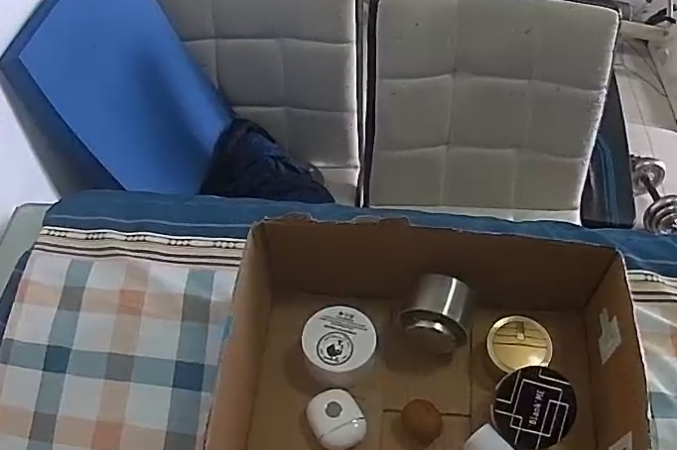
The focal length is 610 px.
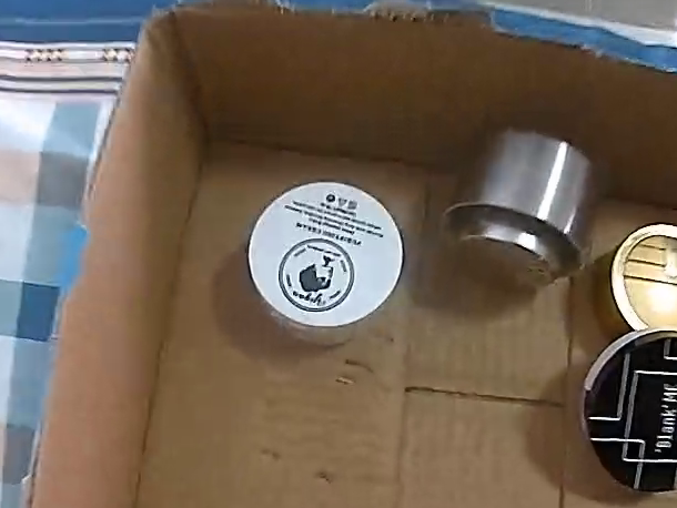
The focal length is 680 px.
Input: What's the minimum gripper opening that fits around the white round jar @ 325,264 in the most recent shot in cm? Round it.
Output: 7
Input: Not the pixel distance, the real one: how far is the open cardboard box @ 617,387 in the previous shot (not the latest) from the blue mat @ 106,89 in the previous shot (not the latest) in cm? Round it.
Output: 76
